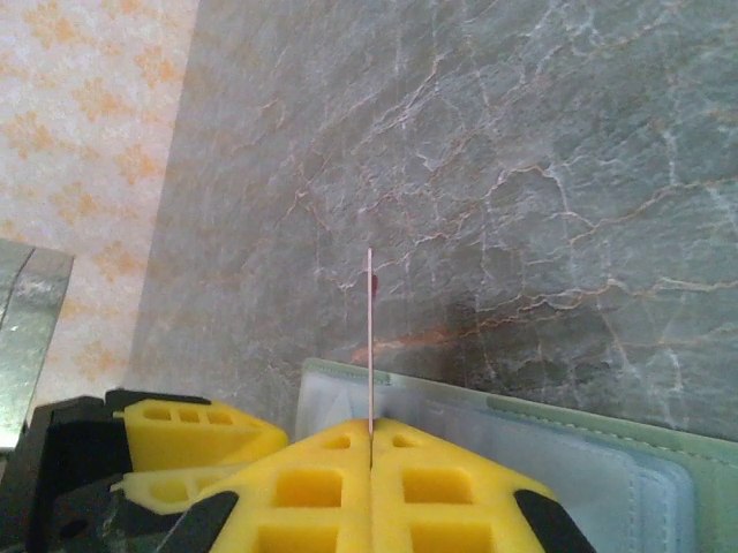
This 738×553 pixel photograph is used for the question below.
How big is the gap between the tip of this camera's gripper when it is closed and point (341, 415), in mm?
76

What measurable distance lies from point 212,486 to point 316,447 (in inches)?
0.72

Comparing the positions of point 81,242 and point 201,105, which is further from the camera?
point 81,242

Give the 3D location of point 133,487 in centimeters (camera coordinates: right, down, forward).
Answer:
(-6.6, 5.9, 12.2)

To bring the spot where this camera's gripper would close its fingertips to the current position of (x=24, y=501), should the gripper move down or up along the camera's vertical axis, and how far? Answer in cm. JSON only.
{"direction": "down", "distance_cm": 2.2}

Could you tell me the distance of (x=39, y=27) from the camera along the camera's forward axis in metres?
0.559

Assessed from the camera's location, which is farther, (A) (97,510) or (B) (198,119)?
(B) (198,119)

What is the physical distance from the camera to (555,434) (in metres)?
0.102

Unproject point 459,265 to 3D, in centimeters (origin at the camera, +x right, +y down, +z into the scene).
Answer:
(2.6, -0.2, 13.4)

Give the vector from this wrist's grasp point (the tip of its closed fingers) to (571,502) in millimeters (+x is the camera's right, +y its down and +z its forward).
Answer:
(42, 14, 3)

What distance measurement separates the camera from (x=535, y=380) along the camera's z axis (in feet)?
0.354

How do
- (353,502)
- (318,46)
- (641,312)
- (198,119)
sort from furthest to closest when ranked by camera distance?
(198,119) → (318,46) → (641,312) → (353,502)

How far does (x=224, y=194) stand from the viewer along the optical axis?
1.155 ft

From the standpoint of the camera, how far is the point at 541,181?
0.378 ft

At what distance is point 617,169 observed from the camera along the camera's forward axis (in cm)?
10.0

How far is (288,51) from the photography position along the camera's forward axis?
285mm

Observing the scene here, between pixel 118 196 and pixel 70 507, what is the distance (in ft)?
1.983

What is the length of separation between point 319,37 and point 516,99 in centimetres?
16.2

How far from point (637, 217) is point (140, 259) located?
0.679 meters

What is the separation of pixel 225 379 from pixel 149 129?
499mm

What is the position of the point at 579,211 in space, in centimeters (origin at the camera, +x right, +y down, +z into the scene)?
(4.8, -1.4, 10.6)

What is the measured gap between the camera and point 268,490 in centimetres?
6.5

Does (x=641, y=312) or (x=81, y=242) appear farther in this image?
(x=81, y=242)

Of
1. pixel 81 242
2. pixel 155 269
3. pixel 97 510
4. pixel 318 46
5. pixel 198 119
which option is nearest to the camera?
pixel 97 510

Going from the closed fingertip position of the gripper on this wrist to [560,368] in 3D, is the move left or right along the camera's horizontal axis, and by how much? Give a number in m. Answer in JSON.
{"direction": "right", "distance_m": 0.043}

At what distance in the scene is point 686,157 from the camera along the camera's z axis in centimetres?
8.8

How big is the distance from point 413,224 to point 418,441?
0.089m
